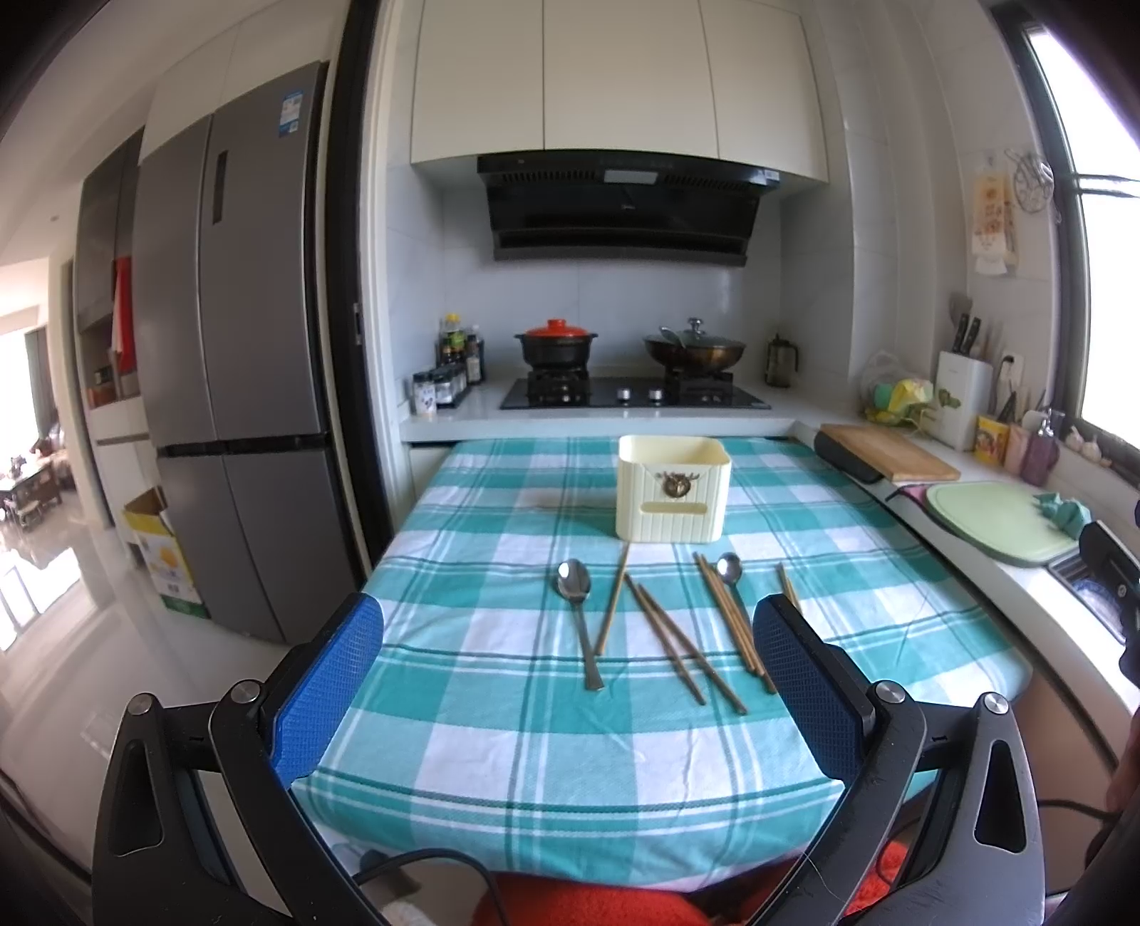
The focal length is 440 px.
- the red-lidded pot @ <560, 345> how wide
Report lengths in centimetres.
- Roughly 20.3 cm
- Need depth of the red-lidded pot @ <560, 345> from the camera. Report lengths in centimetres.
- Roughly 122.6 cm
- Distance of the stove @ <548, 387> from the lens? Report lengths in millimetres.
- Roughly 1272 mm
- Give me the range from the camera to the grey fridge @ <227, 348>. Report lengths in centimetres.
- Roughly 91.3 cm
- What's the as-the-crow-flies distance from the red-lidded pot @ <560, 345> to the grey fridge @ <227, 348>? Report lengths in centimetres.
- Roughly 96.8 cm
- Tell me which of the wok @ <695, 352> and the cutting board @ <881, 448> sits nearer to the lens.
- The cutting board
